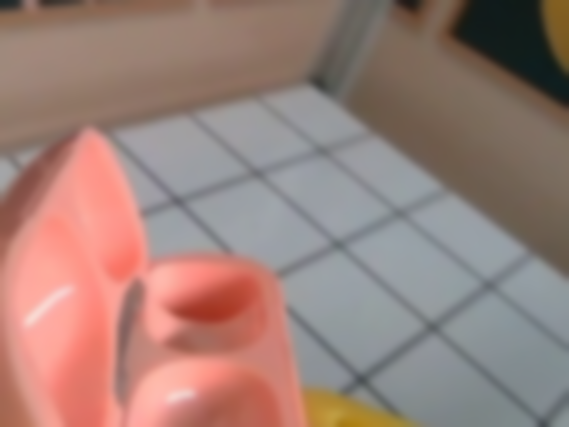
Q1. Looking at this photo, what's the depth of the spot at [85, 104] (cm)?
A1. 65.6 centimetres

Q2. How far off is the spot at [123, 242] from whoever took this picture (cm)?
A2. 10.4 centimetres

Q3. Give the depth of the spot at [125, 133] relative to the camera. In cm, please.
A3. 66.3 centimetres

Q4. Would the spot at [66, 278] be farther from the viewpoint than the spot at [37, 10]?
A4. No

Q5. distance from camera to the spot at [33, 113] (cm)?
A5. 61.5 centimetres

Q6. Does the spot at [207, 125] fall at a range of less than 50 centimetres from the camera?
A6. No

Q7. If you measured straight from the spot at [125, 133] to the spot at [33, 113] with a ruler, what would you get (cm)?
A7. 8.5 centimetres

